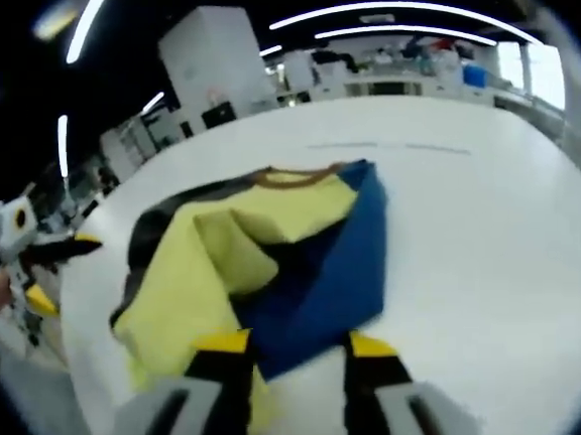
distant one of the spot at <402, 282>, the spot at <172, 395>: the spot at <402, 282>
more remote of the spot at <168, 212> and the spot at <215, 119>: the spot at <215, 119>
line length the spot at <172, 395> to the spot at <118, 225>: 0.628 m
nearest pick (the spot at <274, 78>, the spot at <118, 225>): the spot at <118, 225>
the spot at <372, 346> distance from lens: 0.084 m
